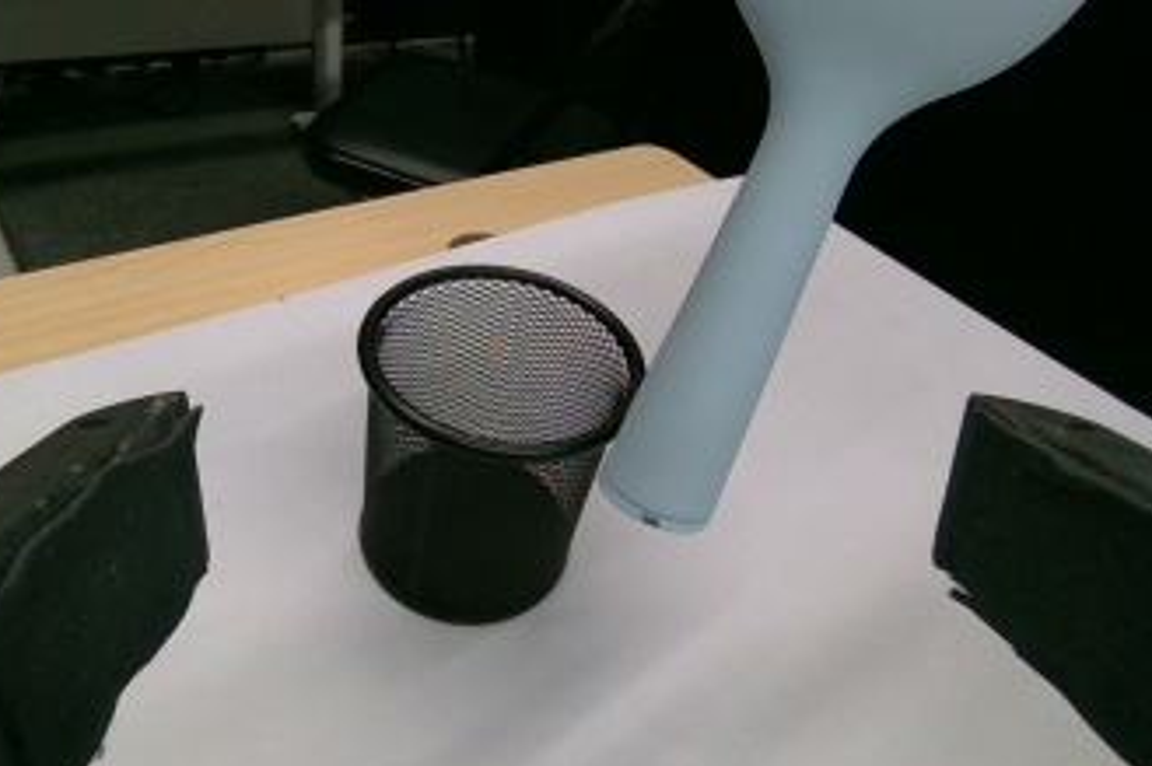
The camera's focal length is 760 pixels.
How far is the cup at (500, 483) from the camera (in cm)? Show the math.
Actual size ~ 12.6 cm
Opposite edges: (500, 267), (500, 617)
Apparent size = 617 - 267 = 350 px
Depth = focal length * actual size / apparent size = 760 * 12.6 / 350 = 27.4 cm
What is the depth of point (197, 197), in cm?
158.9
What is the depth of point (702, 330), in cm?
16.6
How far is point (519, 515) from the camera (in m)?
0.238
